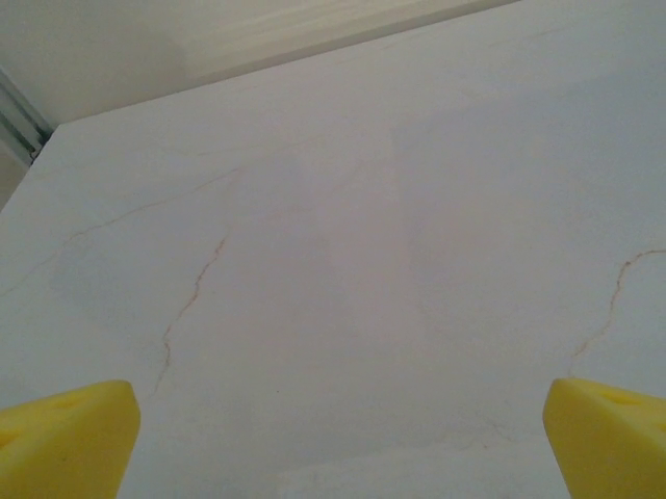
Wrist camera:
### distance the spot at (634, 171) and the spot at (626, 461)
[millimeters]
roughly 196 millimeters

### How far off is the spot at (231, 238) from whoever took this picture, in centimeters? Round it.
roughly 25 centimeters

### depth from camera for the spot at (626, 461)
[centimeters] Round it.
roughly 7 centimeters

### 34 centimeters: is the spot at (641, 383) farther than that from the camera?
no

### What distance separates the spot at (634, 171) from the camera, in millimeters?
roughly 212 millimeters

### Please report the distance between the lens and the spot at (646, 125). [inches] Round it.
roughly 9 inches

